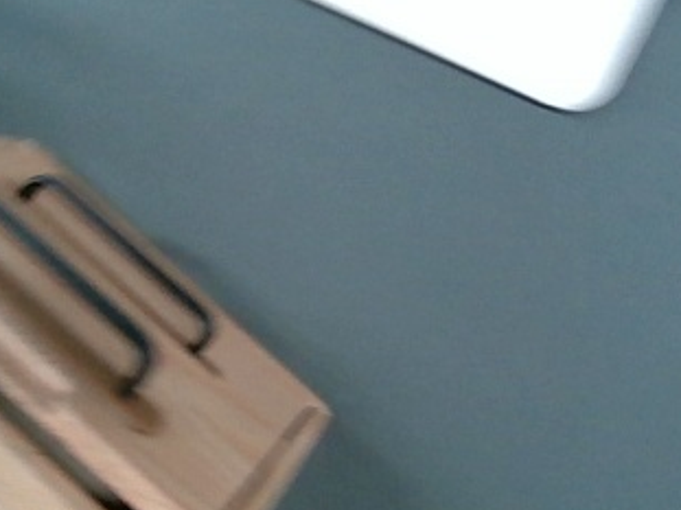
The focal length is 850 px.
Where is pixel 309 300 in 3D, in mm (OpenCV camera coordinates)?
(-25, 37, 691)

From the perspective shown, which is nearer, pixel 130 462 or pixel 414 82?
pixel 130 462

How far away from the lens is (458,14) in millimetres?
646

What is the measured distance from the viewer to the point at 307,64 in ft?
2.197

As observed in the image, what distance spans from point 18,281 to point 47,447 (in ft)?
0.348

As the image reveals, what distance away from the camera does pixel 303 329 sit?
27.34 inches

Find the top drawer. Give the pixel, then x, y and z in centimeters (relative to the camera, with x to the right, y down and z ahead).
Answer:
[40, 357], at (-13.3, 4.6, 37.8)

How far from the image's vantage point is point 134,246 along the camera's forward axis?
65.2 cm

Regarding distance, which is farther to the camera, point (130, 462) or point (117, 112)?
point (117, 112)

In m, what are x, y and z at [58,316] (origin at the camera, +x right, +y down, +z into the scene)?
(-0.142, 0.031, 0.428)

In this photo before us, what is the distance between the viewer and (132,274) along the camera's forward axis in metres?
0.594

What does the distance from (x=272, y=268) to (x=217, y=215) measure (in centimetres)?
6.2

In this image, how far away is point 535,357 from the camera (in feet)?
2.184

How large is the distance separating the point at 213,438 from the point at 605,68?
0.400m

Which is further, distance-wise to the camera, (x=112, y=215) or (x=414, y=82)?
(x=112, y=215)

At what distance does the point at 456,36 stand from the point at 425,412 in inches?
11.82

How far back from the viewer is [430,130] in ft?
2.164

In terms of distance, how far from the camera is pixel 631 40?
627 millimetres
